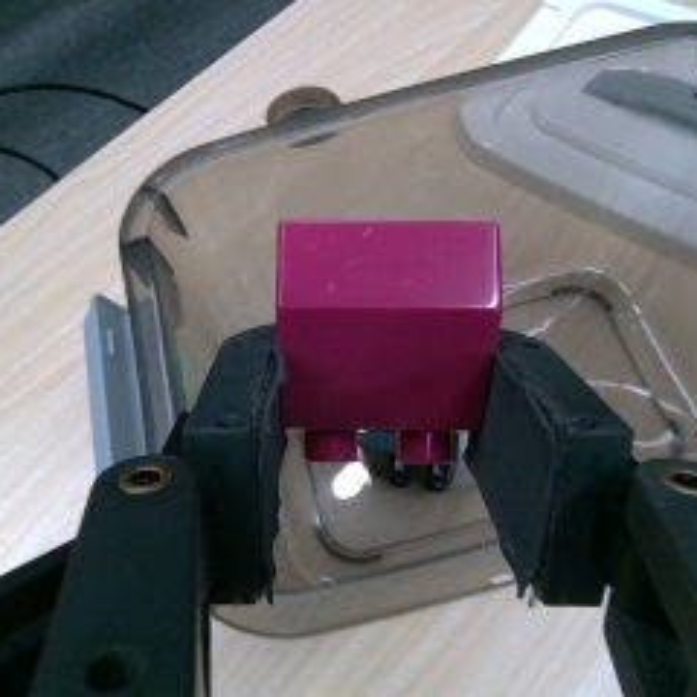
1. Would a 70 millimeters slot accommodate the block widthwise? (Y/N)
Y.
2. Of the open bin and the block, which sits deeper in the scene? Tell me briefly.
The farther one is the open bin.
